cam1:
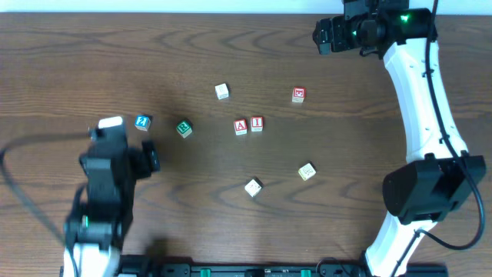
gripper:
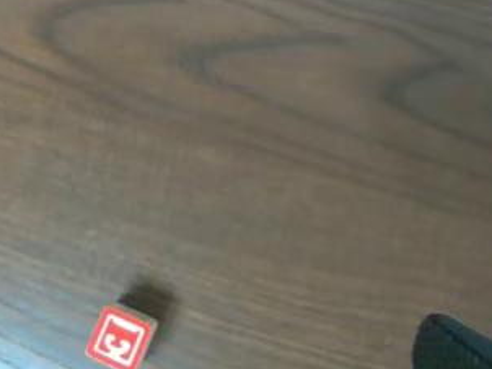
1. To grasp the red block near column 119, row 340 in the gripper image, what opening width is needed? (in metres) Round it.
Roughly 0.03 m
